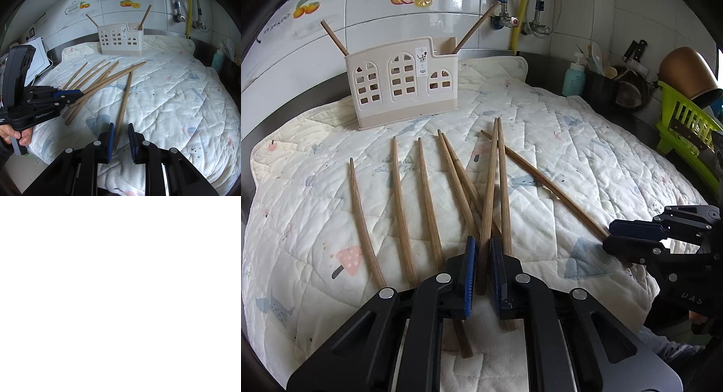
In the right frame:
1. How far is it from the spot at (x=347, y=226) over to the quilted mat located at (x=587, y=144)?
[A] 682mm [B] 321mm
B
2. farther from camera: the spot at (x=555, y=223) or the spot at (x=468, y=296)?
[A] the spot at (x=468, y=296) [B] the spot at (x=555, y=223)
B
3. distance camera the quilted mat located at (x=587, y=144)
[A] 404mm [B] 247mm
B
4. How far is the spot at (x=483, y=139) from where the picture was taken?
[A] 100mm [B] 153mm [C] 234mm
C
5. Depth estimate for the spot at (x=559, y=222), please.
[A] 149mm [B] 84mm [C] 47mm
A
